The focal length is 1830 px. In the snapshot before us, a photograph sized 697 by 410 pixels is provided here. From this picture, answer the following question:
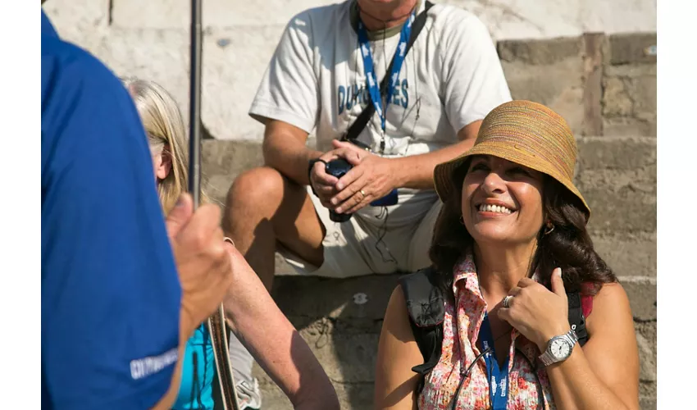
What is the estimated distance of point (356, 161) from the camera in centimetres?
571

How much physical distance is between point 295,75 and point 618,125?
7.77 ft

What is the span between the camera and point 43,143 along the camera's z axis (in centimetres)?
191

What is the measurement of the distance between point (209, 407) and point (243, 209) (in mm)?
1984

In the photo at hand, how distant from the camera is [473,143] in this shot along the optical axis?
5937mm

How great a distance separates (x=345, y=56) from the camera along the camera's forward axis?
6.59m

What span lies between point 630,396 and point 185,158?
1.20 m

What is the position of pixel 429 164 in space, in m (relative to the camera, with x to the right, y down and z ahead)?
(0.26, -0.13, 5.91)

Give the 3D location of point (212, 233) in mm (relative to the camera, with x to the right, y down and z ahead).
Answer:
(-167, 35, 2246)

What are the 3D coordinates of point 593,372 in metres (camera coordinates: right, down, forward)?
(0.57, 0.39, 4.27)

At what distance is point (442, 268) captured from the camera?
4883mm

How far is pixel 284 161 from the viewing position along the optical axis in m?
6.09

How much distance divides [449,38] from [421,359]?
80.6 inches

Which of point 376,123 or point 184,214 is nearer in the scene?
point 184,214

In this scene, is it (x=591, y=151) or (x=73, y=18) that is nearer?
(x=591, y=151)

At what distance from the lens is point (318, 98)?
6.67 m

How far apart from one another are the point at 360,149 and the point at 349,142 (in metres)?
0.61

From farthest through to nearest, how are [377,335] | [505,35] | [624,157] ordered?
[505,35], [624,157], [377,335]

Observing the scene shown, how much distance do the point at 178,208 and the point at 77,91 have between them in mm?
386

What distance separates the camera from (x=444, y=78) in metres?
6.37

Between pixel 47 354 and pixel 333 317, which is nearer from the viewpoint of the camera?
pixel 47 354

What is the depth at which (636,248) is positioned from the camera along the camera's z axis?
665 cm

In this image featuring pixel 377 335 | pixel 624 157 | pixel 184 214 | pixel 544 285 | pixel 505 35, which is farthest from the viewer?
pixel 505 35
